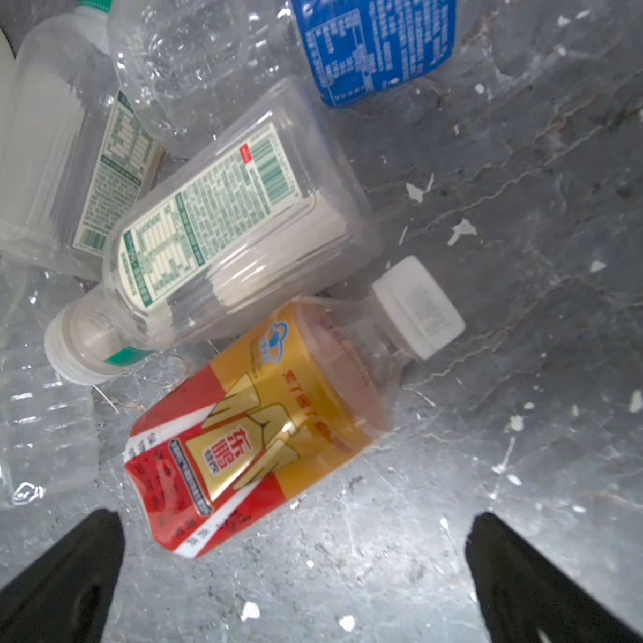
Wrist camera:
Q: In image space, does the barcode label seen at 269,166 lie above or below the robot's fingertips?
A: In the picture, the barcode label seen at 269,166 is above the robot's fingertips.
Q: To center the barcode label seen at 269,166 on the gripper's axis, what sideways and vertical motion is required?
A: Go 6 mm to the left and 77 mm up.
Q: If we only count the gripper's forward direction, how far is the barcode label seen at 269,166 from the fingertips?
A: The barcode label seen at 269,166: 59 mm.
